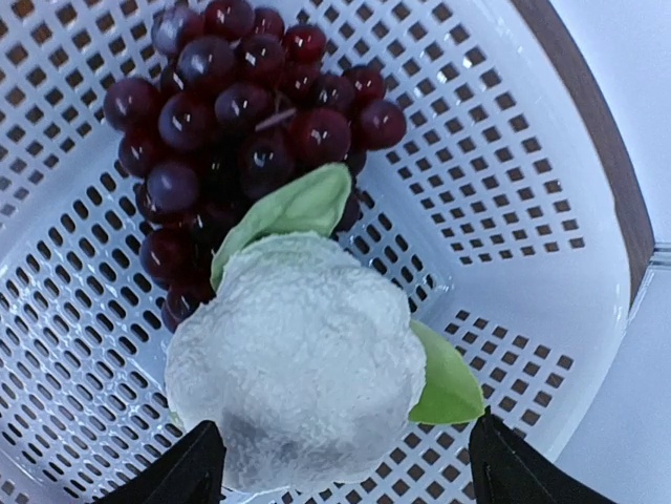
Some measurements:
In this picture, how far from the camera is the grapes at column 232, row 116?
About 111 millimetres.
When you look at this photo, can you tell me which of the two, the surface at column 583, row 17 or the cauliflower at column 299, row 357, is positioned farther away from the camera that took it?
the surface at column 583, row 17
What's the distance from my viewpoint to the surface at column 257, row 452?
Roughly 95 millimetres from the viewpoint.
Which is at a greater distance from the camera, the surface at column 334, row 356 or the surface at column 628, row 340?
The surface at column 628, row 340 is the farther one.
